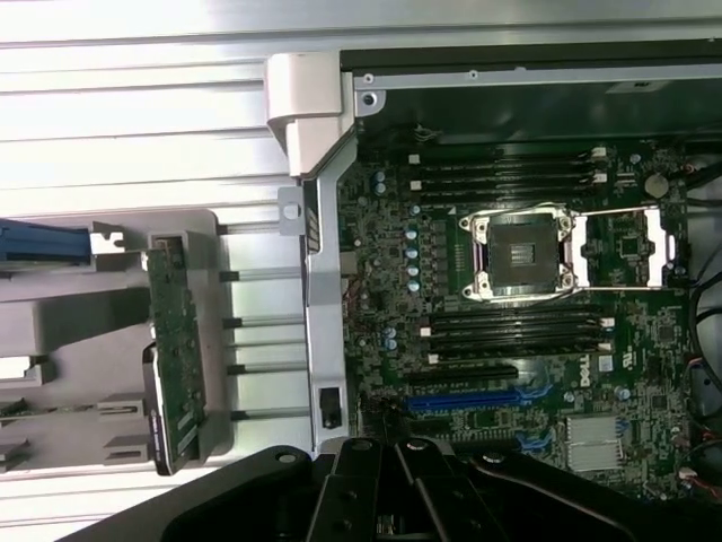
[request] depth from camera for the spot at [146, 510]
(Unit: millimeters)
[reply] about 79 millimeters
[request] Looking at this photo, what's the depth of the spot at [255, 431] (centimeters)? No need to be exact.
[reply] about 38 centimeters
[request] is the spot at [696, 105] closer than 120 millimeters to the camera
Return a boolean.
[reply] false
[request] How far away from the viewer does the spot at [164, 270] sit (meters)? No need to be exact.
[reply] about 0.30 meters
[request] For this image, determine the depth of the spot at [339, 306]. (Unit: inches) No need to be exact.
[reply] about 8 inches
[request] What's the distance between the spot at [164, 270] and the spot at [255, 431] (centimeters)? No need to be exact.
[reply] about 16 centimeters
